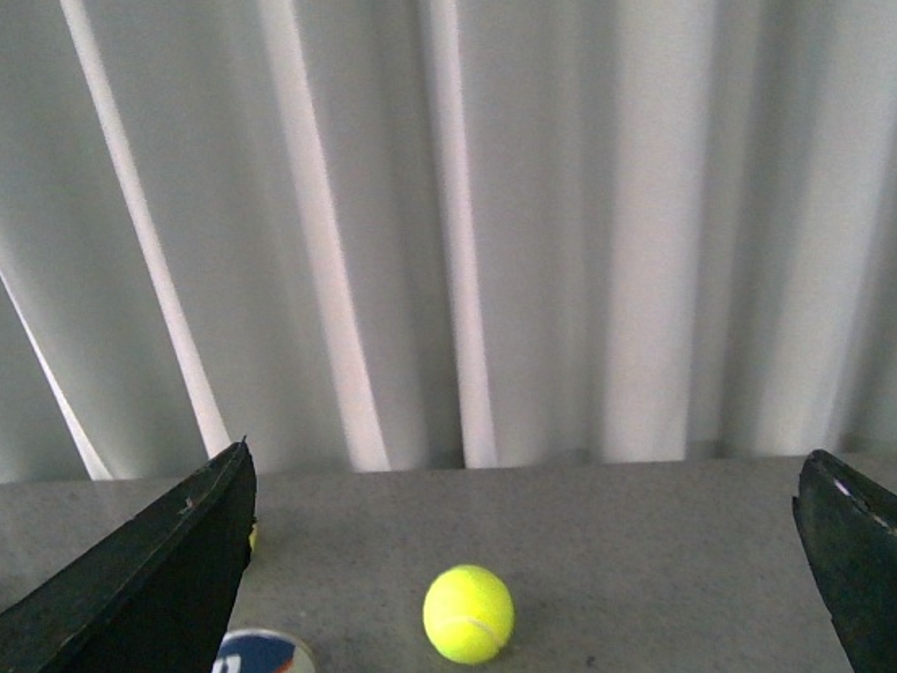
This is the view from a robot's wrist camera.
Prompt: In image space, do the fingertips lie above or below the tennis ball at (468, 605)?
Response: above

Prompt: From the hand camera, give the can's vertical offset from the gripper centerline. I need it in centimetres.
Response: down by 33.3 cm

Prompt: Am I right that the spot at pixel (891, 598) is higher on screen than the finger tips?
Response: no

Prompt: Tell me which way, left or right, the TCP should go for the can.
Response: left

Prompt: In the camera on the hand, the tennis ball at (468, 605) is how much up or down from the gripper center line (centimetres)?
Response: down by 33.6 cm

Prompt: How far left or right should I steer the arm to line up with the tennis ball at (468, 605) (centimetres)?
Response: left by 0.5 cm

